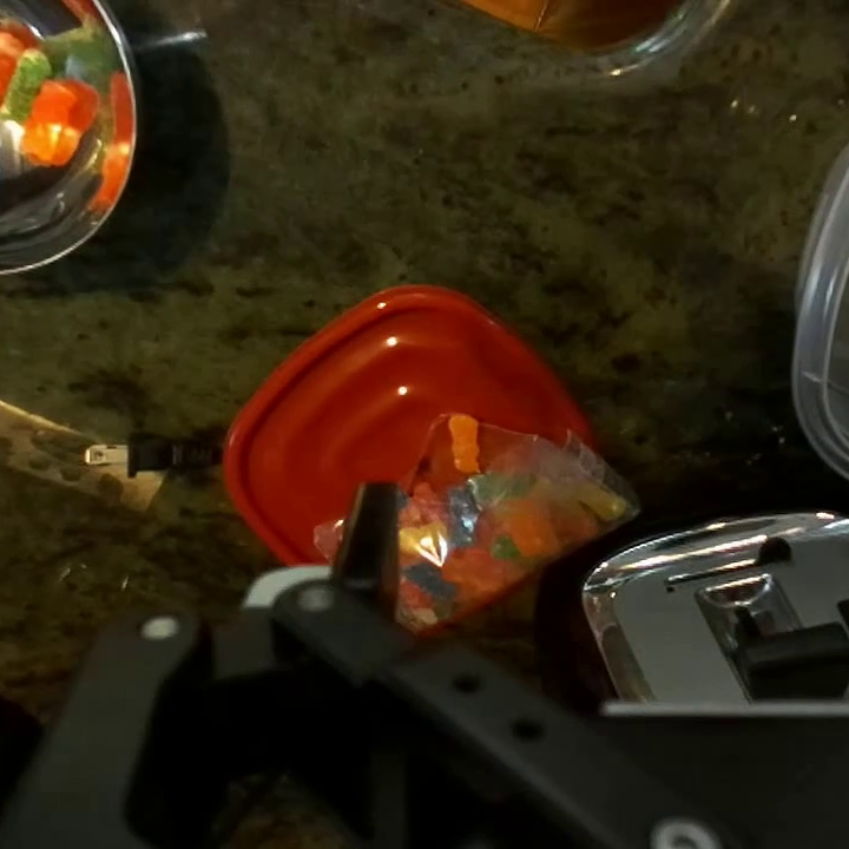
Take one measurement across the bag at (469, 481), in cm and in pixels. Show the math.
Real size ≈ 8.3 cm
Endpoints: (434, 424), (529, 577)
Size in the image = √((529 - 434)² + (577 - 424)²) = 180 px
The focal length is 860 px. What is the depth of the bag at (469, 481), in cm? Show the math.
Depth = focal length · real size / size in the image = 860 · 8.3 / 180 = 39.7 cm
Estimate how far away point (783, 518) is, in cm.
38.6
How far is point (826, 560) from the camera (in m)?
0.370
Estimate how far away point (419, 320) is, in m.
0.378
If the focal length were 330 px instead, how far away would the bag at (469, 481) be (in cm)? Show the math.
Depth = focal length · real size / size in the image = 330 · 8.3 / 180 = 15.2 cm
